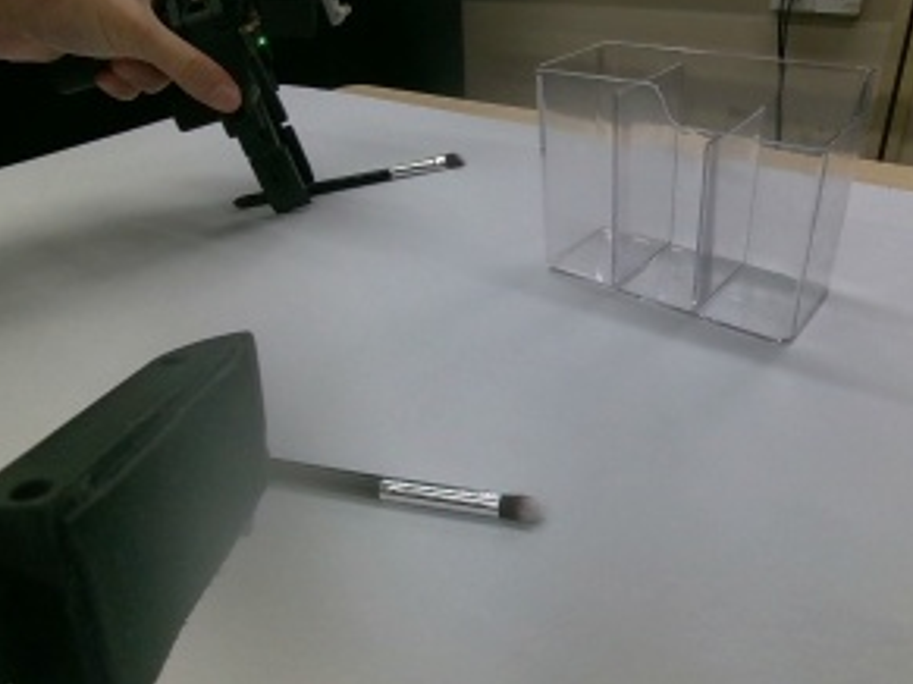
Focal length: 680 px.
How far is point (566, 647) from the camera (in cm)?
17.8
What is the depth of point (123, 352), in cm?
30.5
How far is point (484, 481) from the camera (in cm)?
22.9
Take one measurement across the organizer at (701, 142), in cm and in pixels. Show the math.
True span ≈ 11.5 cm
Opposite edges: (681, 308), (708, 52)
Span in the image = sqrt((708 - 681)^2 + (308 - 52)^2) = 257 px
